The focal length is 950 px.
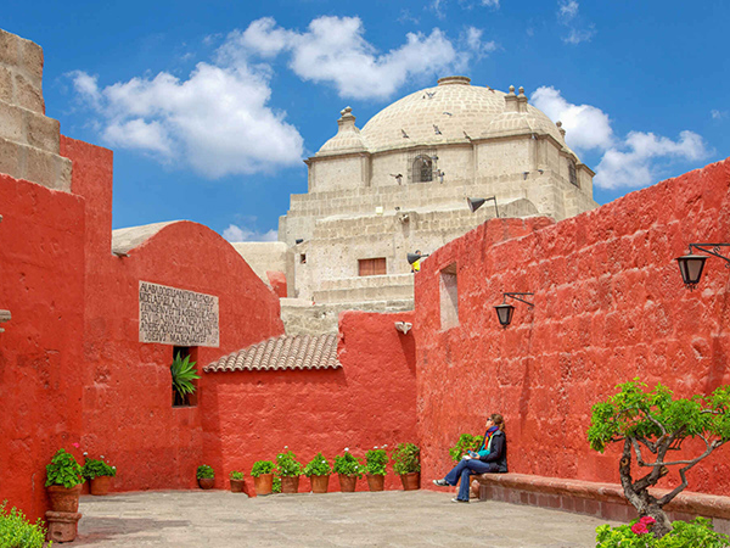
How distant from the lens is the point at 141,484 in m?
13.0

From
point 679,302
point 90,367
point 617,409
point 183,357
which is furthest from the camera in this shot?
point 183,357

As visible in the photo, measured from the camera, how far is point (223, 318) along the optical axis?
1507 cm

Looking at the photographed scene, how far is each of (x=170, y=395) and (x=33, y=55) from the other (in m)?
7.19

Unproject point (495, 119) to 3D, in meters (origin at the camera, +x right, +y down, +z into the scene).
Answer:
(4.27, -5.03, 31.32)

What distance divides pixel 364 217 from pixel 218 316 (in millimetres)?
14474

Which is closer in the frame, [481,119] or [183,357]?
[183,357]

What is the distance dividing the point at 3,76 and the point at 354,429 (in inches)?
339

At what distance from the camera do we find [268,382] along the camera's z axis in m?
14.4

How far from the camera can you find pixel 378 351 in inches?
571

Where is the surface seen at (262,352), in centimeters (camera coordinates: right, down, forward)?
(-164, 125, 1510)

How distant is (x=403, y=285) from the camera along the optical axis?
23.8 meters

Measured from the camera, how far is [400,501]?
425 inches

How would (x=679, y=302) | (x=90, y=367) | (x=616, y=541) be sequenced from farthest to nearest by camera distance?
(x=90, y=367) → (x=679, y=302) → (x=616, y=541)

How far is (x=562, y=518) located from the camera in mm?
8138

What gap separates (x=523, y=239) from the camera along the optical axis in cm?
974

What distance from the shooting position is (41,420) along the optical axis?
23.1ft

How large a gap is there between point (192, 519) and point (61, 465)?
83.7 inches

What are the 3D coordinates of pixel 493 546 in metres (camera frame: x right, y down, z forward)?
(0.89, 1.89, 6.66)

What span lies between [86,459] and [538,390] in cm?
587

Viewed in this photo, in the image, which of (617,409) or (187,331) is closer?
(617,409)

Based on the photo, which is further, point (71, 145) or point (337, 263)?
point (337, 263)

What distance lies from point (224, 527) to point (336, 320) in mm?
12392
